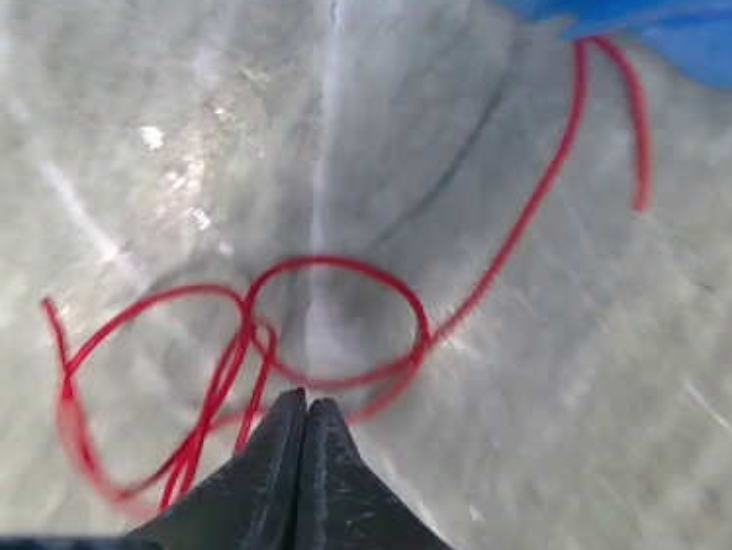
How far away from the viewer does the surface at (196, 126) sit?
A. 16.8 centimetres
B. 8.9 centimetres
A

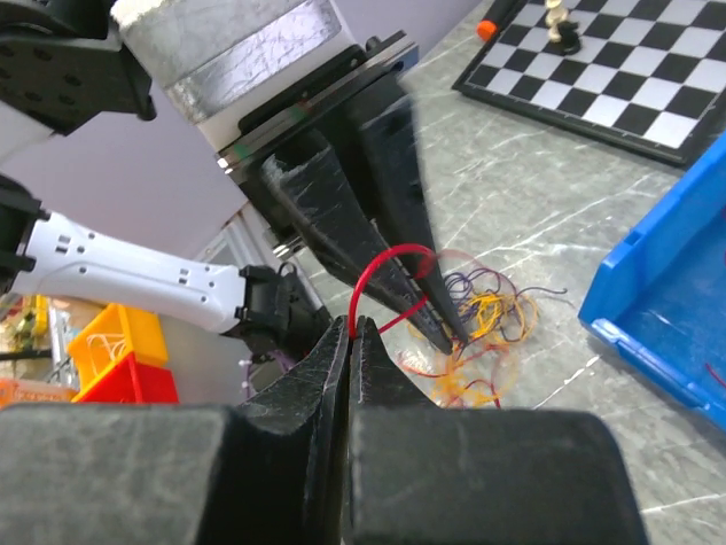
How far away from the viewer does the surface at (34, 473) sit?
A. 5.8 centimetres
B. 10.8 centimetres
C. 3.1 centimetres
C

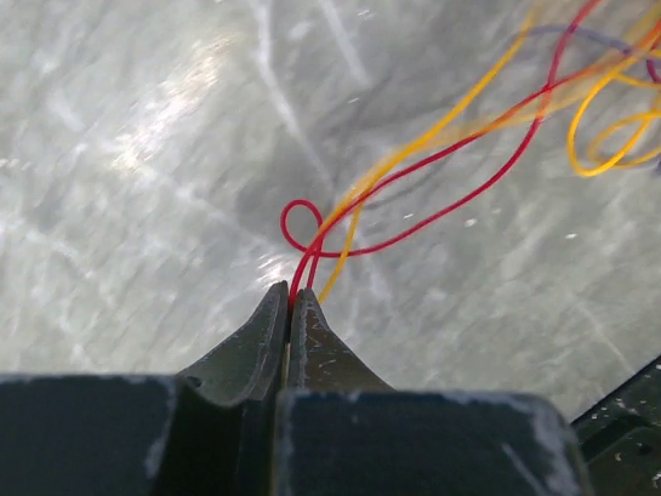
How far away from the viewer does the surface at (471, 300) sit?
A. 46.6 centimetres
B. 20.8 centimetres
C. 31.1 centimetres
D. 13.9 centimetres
B

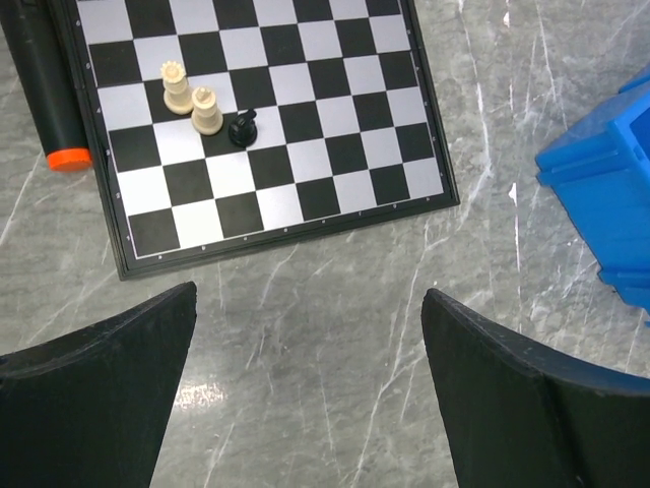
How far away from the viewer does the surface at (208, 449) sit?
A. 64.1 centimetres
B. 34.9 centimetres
B

